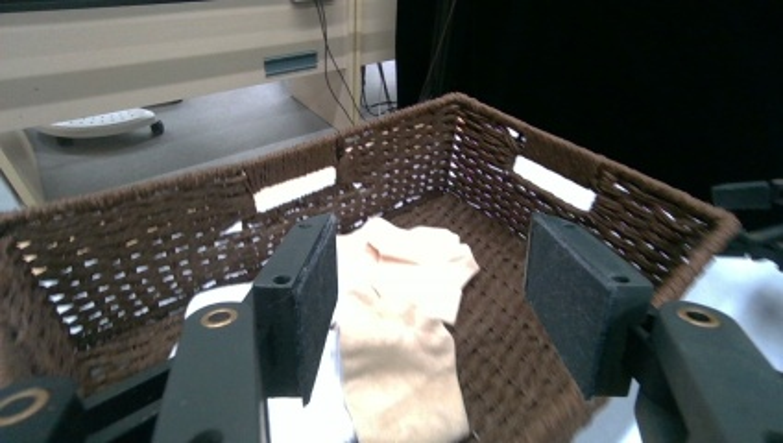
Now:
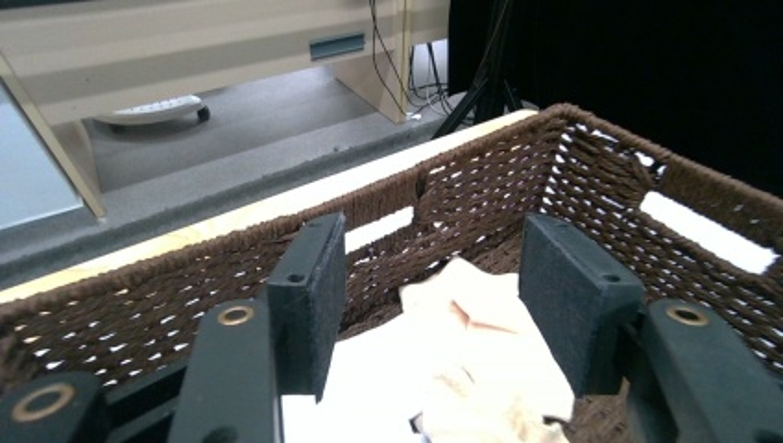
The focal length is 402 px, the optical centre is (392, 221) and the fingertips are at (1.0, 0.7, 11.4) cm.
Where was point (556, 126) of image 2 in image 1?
[451, 110]
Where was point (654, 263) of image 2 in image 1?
[527, 213]
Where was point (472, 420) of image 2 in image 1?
[376, 319]
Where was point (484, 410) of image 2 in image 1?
[386, 314]
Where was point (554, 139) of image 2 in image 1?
[451, 121]
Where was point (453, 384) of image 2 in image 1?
[362, 297]
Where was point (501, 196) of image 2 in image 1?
[410, 166]
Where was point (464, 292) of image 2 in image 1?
[380, 241]
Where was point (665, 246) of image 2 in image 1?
[532, 198]
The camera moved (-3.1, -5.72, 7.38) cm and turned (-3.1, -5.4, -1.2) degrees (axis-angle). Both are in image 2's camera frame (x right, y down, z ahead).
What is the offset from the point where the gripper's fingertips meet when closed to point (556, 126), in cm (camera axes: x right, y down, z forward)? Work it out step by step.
Same point in image 1: (451, 110)
Lens distortion: small
Corrected for the turn = (451, 110) rotated by (3.1, 5.4, 1.2) degrees = (494, 86)
Parallax in x = 494 - 556 = -62 px
Pixels from centre = 494 - 392 = 102 px
Depth = (focal length * move right - pixels from centre * move ahead) / parallax = (402 * (-3.1) - 102 * 7.38) / (-62) = (-1246.2 - 752.76) / (-62) = -1998.96 / (-62) = 32.2 cm
Right of the camera = (x - centre x) * depth / focal length = (556 - 392) * 32.2 / 402 = 13.1 cm
Down from the camera = (y - centre y) * depth / focal length = (126 - 221) * 32.2 / 402 = -7.6 cm
Offset = (right, down, depth) - fingertips = (13.1, -7.6, 32.2) - (1.0, 0.7, 11.4) = (12.1, -8.3, 20.8) cm
Is that point where the fingertips would close? no
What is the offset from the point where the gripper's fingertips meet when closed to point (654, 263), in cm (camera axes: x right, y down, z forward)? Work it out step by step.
Same point in image 1: (527, 213)
Lens distortion: small
Corrected for the turn = (527, 213) rotated by (3.1, 5.4, 1.2) degrees = (571, 194)
Parallax in x = 571 - 654 = -83 px
Pixels from centre = 571 - 392 = 179 px
Depth = (focal length * move right - pixels from centre * move ahead) / parallax = (402 * (-3.1) - 179 * 7.38) / (-83) = (-1246.2 - 1321.02) / (-83) = -2567.22 / (-83) = 30.9 cm
Right of the camera ≈ 20.3 cm
Down from the camera ≈ 3.2 cm
Offset = (right, down, depth) - fingertips = (20.3, 3.2, 30.9) - (1.0, 0.7, 11.4) = (19.3, 2.5, 19.5) cm
Is that point where the fingertips would close? no
